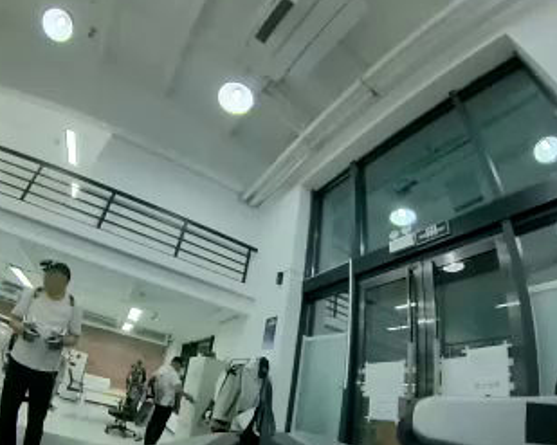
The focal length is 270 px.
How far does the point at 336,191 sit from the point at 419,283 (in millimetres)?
2578

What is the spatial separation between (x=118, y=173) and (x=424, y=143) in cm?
479.5

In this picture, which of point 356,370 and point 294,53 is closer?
point 356,370

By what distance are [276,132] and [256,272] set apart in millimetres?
2739

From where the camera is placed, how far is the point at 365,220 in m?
3.81

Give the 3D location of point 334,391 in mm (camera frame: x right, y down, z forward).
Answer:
(676, 1887, 2678)

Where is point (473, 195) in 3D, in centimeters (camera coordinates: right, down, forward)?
(198.7, -37.0, 260.1)

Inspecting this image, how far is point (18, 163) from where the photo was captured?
3605 millimetres

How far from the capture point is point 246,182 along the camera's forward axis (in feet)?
19.18

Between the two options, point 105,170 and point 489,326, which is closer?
point 489,326

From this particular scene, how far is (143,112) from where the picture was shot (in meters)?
5.09

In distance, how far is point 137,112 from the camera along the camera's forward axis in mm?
5033

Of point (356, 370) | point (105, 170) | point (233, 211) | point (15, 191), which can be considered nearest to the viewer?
point (356, 370)

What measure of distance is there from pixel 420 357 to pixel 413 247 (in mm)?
1094

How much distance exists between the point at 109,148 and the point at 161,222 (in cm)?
179.9

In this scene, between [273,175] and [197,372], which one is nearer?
[197,372]

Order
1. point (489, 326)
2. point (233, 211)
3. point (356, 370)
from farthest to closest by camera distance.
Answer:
point (233, 211) → point (356, 370) → point (489, 326)

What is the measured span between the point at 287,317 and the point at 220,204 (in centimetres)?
280.6

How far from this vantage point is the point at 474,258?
2.14 metres

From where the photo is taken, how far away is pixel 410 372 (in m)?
2.08

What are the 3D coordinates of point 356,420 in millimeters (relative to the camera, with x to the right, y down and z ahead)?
(835, 1944, 2231)

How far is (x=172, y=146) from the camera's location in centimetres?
520.4

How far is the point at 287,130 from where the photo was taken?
5365 mm
